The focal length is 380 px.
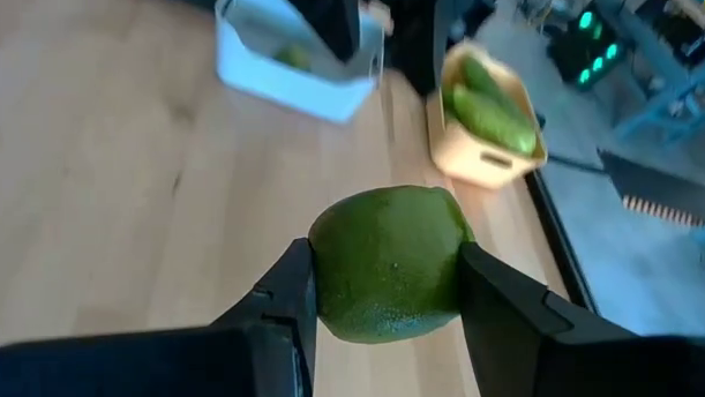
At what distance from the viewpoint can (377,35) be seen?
499mm

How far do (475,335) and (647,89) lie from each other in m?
3.948

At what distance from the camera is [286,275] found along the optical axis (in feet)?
0.271

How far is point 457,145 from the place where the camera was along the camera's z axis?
1.544 feet

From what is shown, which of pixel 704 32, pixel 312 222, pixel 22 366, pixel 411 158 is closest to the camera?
pixel 22 366

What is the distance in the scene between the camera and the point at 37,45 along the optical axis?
379mm

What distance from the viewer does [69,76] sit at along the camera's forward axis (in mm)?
374

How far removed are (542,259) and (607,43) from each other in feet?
10.941

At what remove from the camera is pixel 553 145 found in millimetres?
2520

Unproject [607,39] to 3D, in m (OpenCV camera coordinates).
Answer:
(2.050, -1.274, 2.982)

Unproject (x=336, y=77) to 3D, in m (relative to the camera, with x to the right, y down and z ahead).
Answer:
(-0.023, -0.171, 0.533)

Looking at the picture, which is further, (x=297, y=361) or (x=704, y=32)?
(x=704, y=32)

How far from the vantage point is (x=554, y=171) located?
2.345 meters

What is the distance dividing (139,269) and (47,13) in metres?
0.323

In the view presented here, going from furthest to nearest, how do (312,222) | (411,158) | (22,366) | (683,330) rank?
(683,330) > (411,158) > (312,222) > (22,366)

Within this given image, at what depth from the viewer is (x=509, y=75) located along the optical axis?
58.2 centimetres

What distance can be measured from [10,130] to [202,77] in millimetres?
190

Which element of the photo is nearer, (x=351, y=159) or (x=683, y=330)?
(x=351, y=159)

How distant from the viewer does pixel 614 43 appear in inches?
115.70

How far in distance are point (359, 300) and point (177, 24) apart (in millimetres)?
510

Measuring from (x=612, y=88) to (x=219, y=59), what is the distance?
3.917m

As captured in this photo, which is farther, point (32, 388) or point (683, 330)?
point (683, 330)

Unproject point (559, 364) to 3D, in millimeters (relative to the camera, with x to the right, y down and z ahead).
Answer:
(33, 27, 59)
